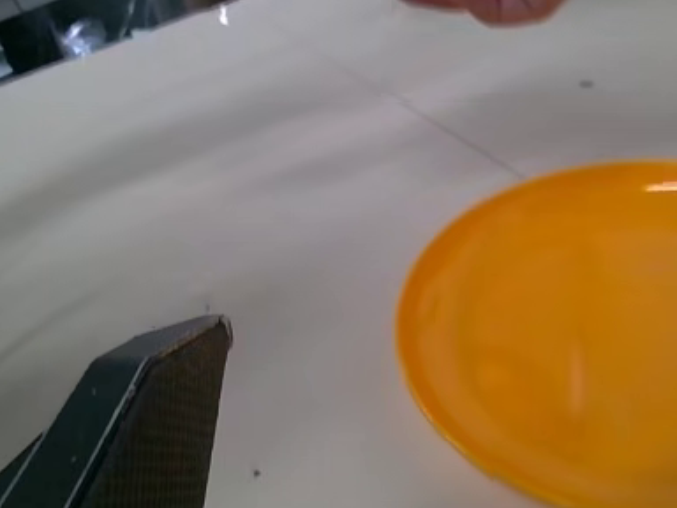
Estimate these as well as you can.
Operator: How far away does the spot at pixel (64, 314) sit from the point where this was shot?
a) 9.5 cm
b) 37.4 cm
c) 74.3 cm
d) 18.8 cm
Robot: b)
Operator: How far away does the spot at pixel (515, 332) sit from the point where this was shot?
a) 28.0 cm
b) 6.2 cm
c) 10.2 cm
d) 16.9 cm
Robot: a)
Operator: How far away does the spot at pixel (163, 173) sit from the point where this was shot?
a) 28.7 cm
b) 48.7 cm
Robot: b)
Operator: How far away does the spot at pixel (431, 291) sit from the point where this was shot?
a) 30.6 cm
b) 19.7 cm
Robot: a)
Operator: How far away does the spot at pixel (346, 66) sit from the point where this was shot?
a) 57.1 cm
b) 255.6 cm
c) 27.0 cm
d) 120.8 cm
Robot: a)
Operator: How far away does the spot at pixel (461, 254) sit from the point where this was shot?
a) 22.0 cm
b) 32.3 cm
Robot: b)
